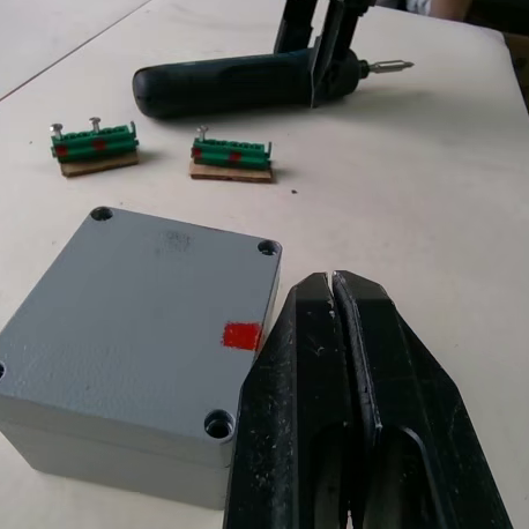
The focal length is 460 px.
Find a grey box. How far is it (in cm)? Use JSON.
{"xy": [111, 378], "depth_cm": 12.0}
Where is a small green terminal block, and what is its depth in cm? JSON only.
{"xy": [211, 153], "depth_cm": 27.3}
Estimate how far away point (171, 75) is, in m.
0.295
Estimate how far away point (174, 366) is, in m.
0.125
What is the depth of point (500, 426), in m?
0.181
